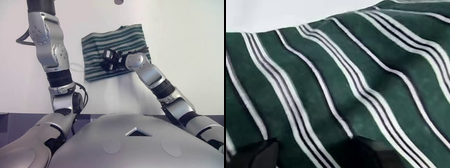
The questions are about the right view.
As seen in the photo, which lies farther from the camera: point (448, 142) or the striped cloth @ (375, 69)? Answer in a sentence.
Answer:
Between the striped cloth @ (375, 69) and point (448, 142), the one that lies farther from the camera is the striped cloth @ (375, 69).
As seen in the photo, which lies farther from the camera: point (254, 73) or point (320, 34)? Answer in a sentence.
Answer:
Between point (320, 34) and point (254, 73), the one that lies farther from the camera is point (320, 34).
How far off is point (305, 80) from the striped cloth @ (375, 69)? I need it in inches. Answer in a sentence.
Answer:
A string stretched from the striped cloth @ (375, 69) to point (305, 80) would measure 2.0 in.
